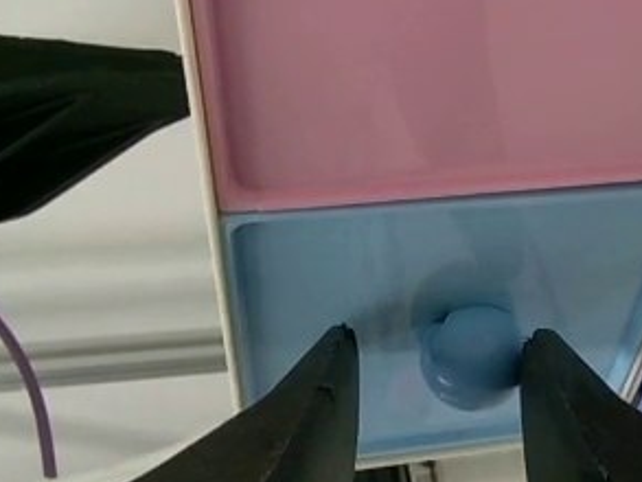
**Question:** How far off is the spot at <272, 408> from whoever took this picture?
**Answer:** I'd say 10.7 cm.

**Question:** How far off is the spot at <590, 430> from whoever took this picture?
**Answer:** I'd say 9.3 cm.

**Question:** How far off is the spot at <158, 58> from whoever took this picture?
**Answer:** I'd say 23.3 cm.

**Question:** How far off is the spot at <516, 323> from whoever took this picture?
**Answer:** I'd say 14.7 cm.

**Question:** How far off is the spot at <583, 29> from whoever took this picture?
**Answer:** I'd say 10.7 cm.

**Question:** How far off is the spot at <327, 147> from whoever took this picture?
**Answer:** I'd say 11.8 cm.

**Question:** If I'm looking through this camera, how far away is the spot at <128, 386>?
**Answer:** It's 83.6 cm away.

